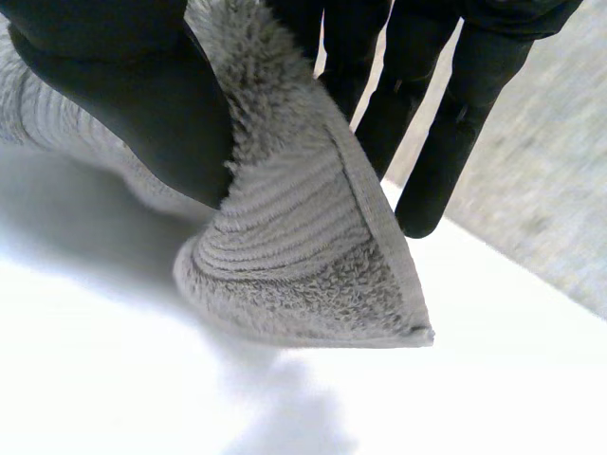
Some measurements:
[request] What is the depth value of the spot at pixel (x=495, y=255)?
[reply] 56.9 centimeters.
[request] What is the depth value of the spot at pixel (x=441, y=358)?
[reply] 28.3 centimeters.
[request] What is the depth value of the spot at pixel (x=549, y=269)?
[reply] 55.6 centimeters.
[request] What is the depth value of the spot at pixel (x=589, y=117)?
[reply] 50.1 centimeters.
